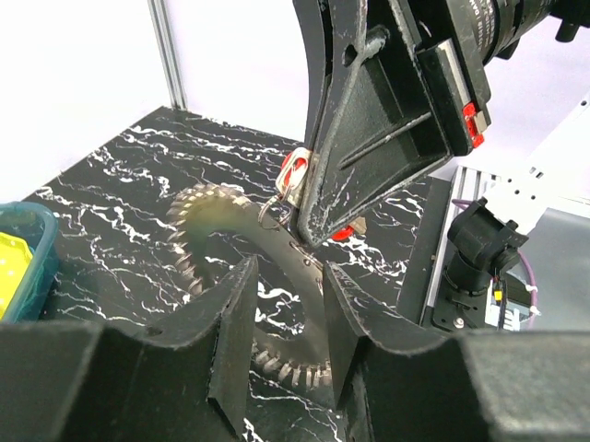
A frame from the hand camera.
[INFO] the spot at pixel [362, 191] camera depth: 6.4 in.
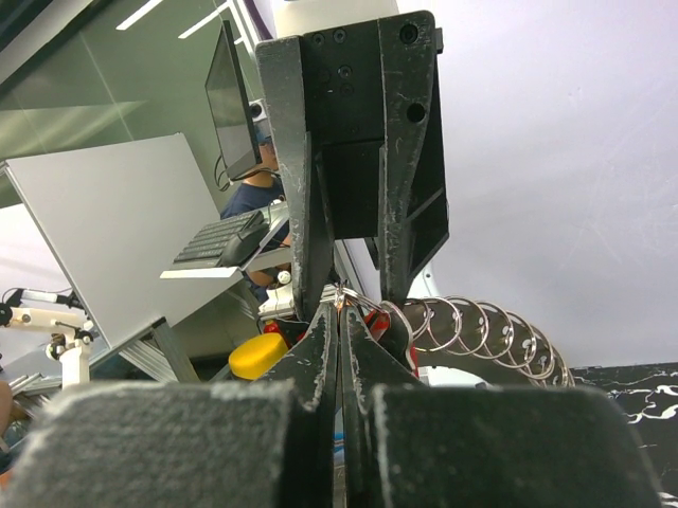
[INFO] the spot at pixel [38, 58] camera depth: 119.1 in.
